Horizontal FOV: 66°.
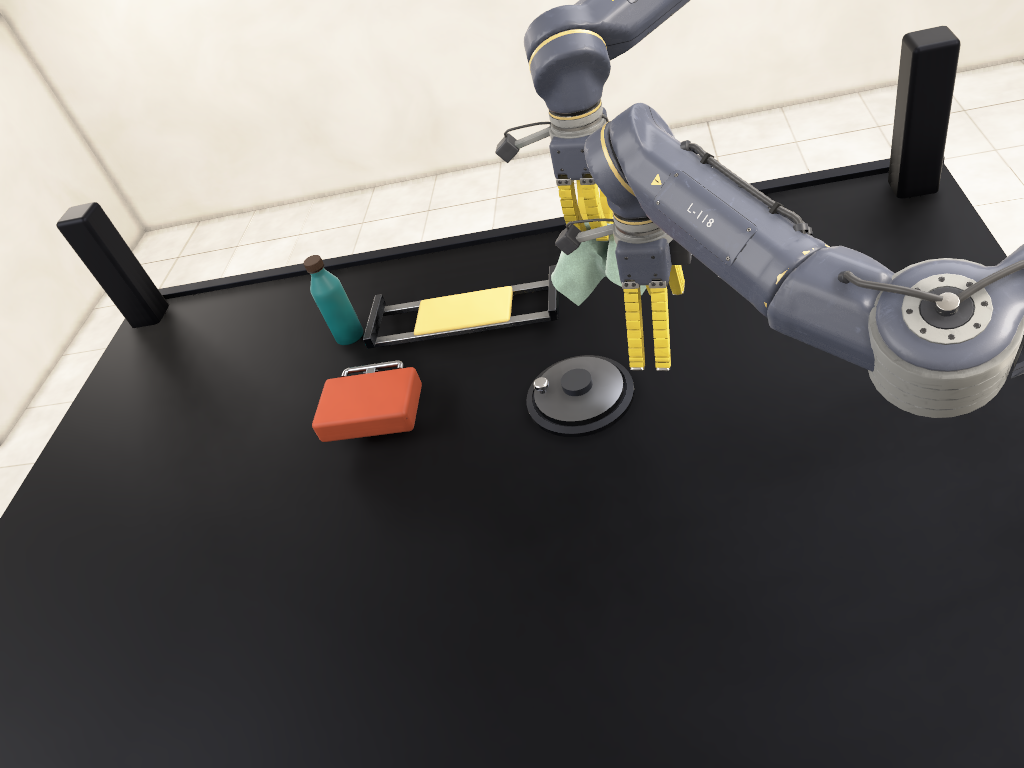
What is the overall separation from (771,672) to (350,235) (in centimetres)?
283.0

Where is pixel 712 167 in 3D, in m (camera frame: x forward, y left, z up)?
(0.732, -0.187, 0.202)

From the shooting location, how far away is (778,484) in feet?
3.39

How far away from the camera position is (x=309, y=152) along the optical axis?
3.50m

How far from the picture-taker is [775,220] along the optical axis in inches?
26.72

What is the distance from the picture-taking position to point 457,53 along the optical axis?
3162mm

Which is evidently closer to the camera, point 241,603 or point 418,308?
point 241,603

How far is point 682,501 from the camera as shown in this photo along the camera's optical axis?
1.05 metres

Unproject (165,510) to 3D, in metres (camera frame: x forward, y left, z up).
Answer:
(1.276, 0.563, -0.206)

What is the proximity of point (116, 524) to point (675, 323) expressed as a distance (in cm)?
97.4

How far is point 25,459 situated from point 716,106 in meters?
2.97

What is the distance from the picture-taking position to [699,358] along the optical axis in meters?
1.23

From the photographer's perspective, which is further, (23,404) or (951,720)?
(23,404)

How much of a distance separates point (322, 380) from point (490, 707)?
71.0 centimetres

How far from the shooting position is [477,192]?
131.79 inches

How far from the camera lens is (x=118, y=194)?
3.69m

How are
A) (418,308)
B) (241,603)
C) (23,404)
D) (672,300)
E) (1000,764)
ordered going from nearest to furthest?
(1000,764)
(241,603)
(672,300)
(418,308)
(23,404)

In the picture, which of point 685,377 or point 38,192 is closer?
point 685,377

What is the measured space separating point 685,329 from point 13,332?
2772mm

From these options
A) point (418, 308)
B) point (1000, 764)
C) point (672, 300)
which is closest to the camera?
point (1000, 764)

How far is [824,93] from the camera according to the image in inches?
126.04

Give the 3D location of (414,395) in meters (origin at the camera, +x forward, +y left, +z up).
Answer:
(1.257, 0.156, -0.018)

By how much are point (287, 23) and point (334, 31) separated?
18.6 centimetres
